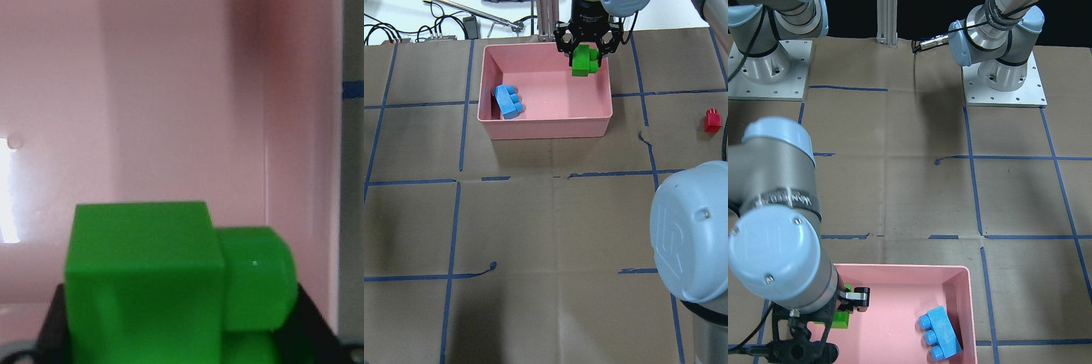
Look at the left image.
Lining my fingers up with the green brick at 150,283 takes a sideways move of 0.009m to the left.
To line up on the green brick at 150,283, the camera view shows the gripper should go up.
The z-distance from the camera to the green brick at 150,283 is 0.117m.
